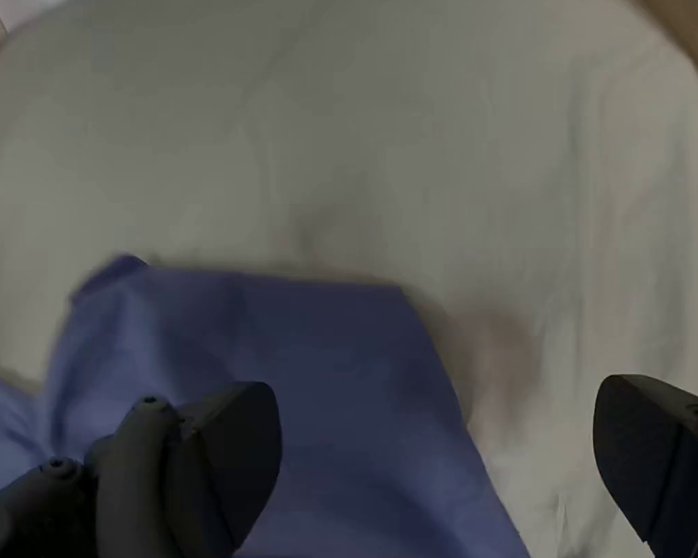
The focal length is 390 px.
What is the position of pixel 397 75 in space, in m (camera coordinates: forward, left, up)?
(0.240, -0.029, 0.138)

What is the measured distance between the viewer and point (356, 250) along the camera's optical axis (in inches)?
7.35

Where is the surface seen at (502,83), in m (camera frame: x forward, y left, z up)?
(0.221, -0.099, 0.129)

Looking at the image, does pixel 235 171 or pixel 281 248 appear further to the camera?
pixel 235 171

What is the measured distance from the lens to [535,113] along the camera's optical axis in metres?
0.205

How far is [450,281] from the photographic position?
17.1cm

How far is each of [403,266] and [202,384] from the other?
0.104 meters

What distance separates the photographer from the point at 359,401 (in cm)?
14.6

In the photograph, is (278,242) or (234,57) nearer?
(278,242)

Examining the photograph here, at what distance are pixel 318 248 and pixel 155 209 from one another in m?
0.113

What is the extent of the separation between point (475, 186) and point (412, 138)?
0.163ft

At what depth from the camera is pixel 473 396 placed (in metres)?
0.148

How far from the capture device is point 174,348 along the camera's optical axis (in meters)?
0.167

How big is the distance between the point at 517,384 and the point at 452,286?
0.168 feet

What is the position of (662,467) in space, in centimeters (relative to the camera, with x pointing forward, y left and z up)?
(6.0, -6.3, -4.5)

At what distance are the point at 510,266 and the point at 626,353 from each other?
67mm

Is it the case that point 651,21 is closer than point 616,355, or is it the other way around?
point 616,355

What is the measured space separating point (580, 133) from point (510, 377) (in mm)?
153

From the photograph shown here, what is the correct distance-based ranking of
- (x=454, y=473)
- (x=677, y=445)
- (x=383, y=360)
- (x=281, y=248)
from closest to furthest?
(x=677, y=445) → (x=454, y=473) → (x=383, y=360) → (x=281, y=248)

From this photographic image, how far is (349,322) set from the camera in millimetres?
160

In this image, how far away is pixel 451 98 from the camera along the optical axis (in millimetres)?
221

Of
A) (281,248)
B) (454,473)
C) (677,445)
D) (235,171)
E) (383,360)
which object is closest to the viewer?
(677,445)

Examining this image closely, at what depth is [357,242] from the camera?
0.619 feet
